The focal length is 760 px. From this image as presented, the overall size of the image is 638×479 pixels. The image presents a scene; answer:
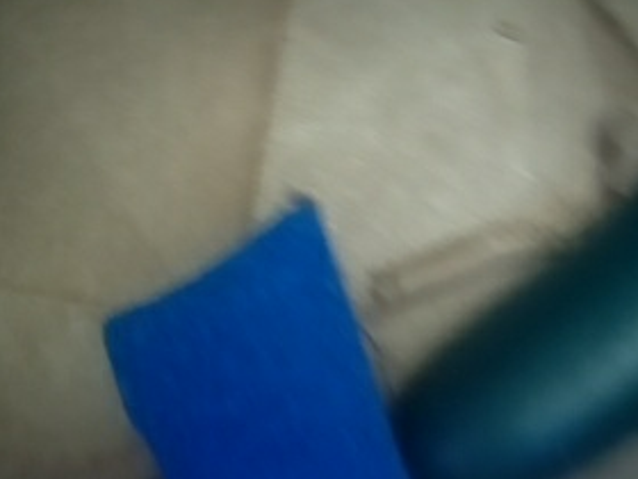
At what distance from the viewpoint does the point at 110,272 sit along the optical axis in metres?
0.11

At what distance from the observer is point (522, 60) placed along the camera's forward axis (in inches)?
4.41

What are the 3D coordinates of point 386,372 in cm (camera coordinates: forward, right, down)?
(11.1, 1.0, 2.0)

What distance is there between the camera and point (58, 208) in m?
0.12

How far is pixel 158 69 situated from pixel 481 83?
0.05 m

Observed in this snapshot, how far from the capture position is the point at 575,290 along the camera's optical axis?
4.00 inches

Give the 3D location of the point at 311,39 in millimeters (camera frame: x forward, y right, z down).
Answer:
(115, -1, -30)

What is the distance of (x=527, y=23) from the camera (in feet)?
0.37

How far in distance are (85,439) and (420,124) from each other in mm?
69

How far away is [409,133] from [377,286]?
23 mm

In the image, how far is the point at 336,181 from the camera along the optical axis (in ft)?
0.37

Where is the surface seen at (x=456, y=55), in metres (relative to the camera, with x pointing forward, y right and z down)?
(0.113, 0.020, -0.027)

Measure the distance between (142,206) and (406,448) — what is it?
0.05 m

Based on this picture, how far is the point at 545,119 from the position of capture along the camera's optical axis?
111 millimetres

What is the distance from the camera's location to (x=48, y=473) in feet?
0.37

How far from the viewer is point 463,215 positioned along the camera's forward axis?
0.11 m

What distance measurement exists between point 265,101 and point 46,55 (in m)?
0.03
